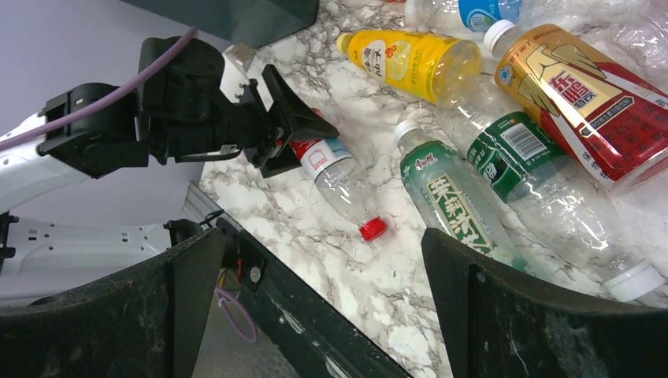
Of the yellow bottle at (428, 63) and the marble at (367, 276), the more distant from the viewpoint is the marble.
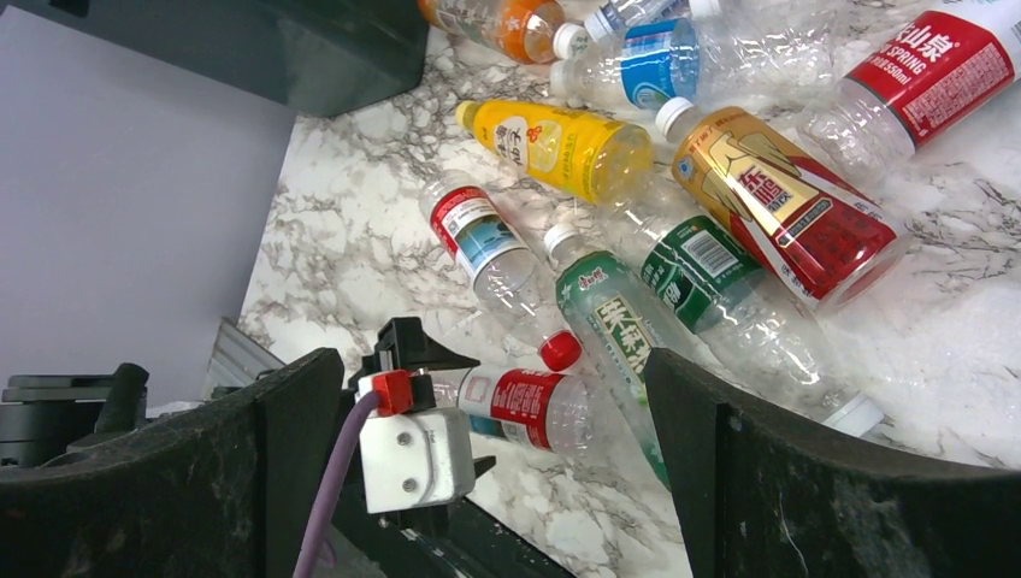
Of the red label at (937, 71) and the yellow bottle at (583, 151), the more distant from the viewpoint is the yellow bottle.
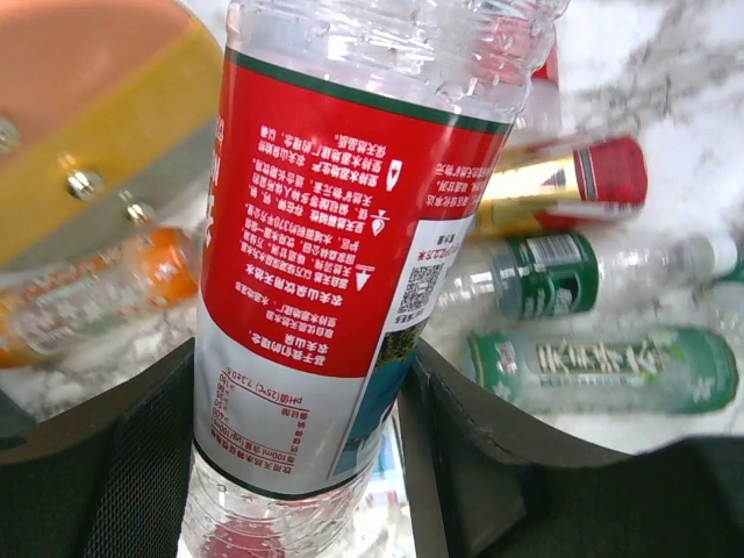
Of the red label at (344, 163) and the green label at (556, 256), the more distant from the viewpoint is the green label.
